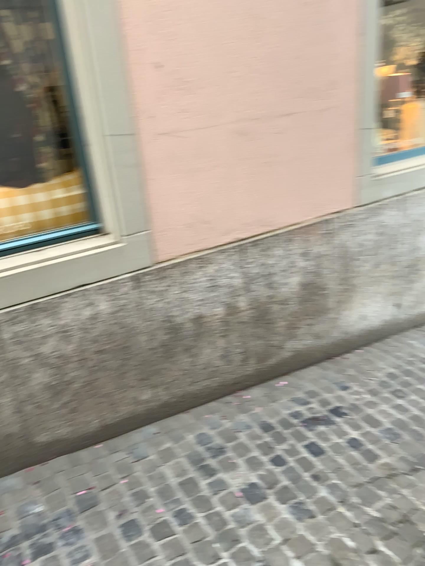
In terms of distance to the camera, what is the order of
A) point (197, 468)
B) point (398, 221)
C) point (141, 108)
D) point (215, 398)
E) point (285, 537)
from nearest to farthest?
1. point (285, 537)
2. point (141, 108)
3. point (197, 468)
4. point (215, 398)
5. point (398, 221)

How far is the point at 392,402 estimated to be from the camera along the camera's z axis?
8.58 ft

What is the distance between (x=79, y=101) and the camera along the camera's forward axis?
6.95 ft

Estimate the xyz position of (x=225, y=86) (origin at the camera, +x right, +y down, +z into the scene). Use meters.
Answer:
(0.06, -0.87, 2.15)

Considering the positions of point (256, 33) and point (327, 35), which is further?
point (327, 35)

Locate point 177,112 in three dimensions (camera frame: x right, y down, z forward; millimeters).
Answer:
(-151, -719, 2070)

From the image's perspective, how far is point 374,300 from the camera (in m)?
3.08

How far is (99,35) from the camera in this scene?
185 cm

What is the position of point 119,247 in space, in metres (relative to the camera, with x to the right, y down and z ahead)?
(-0.41, -0.13, 2.12)

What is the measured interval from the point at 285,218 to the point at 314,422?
3.55ft

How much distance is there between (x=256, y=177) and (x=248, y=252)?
1.27 feet

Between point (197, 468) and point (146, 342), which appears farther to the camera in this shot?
point (146, 342)

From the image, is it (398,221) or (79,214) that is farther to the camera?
(398,221)

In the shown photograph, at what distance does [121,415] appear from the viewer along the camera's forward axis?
7.69ft

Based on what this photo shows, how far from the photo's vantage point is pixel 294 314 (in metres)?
2.75

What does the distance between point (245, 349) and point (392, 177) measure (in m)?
1.37

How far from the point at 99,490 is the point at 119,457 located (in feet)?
0.66

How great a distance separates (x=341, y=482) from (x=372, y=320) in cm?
131

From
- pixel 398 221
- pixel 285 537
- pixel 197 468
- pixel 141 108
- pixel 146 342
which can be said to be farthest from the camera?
pixel 398 221

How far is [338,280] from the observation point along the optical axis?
2867mm

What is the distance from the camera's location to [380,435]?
7.74ft

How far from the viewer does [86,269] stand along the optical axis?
2064 millimetres

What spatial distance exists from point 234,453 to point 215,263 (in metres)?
0.92
